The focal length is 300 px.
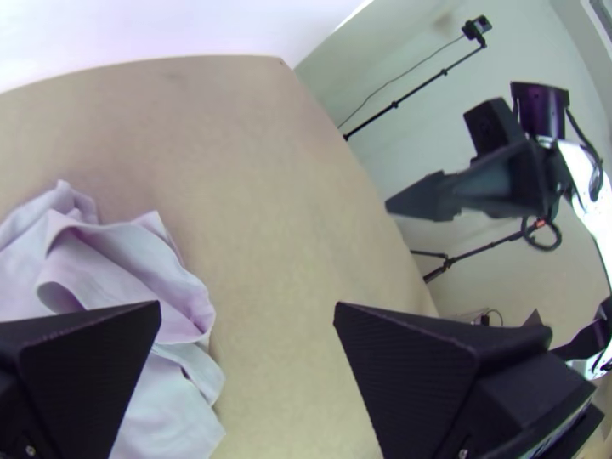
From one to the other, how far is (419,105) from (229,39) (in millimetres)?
1479

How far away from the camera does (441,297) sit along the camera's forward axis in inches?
76.13

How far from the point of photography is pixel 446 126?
1.550 m

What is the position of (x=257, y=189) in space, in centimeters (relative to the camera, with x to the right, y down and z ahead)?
(-5.9, -4.9, 35.4)

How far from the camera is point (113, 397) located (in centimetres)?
5.8

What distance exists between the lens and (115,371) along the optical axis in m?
0.060

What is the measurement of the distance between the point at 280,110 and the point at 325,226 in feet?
0.676

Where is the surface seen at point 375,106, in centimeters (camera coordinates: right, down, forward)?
(37.5, -61.9, 138.7)

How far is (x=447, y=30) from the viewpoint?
1.249 m

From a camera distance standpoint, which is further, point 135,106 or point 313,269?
point 313,269

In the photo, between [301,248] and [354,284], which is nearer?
[301,248]

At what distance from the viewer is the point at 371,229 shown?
53.4cm

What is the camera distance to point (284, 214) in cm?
37.3

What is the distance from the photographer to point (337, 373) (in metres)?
0.344

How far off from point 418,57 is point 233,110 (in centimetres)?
154.0

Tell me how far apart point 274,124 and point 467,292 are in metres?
1.923

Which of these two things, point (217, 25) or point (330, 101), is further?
point (330, 101)

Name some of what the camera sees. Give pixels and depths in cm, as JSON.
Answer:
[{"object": "t-shirt", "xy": [177, 420], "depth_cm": 16.6}]
